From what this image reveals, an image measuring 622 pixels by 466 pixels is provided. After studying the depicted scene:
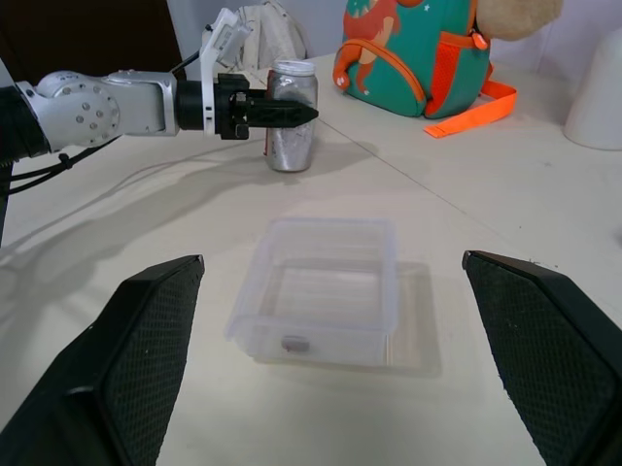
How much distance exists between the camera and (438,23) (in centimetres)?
47.0

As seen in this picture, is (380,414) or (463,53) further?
(463,53)

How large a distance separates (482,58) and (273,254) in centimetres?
37.8

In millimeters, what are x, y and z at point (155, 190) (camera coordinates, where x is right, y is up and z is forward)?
(-174, 49, 438)

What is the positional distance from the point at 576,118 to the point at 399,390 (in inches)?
16.96

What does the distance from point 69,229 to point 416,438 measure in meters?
0.37

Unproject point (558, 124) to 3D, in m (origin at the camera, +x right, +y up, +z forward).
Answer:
(0.341, 0.148, 0.515)

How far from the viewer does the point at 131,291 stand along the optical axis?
7.2 centimetres

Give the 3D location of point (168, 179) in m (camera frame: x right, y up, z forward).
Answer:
(-0.165, 0.065, 0.455)

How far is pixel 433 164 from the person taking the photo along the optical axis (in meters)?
0.45

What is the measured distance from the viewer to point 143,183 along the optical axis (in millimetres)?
453

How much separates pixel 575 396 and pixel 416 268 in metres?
0.26

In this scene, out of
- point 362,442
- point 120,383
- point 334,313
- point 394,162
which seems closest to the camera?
point 120,383

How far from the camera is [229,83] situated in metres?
0.37

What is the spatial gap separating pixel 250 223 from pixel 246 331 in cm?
14.4

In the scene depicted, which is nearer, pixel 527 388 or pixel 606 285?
pixel 527 388

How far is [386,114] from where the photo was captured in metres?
0.56

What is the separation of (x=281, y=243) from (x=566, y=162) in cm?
34.8

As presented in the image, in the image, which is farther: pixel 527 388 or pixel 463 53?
pixel 463 53

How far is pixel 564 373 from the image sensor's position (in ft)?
0.21

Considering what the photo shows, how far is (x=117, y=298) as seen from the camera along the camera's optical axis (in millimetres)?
70

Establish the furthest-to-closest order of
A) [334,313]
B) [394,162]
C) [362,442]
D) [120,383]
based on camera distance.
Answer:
[394,162], [334,313], [362,442], [120,383]

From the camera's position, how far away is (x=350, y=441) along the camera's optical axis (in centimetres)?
22.1
